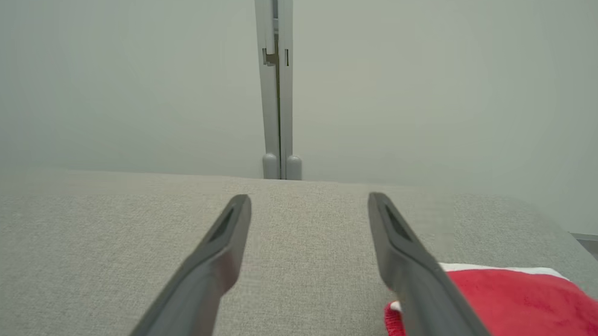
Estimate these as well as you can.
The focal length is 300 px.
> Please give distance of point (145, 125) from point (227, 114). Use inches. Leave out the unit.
9.2
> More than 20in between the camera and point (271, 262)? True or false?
false
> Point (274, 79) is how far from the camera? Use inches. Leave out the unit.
27.5
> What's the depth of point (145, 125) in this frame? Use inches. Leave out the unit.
31.0
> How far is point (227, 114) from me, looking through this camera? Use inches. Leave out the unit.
29.6
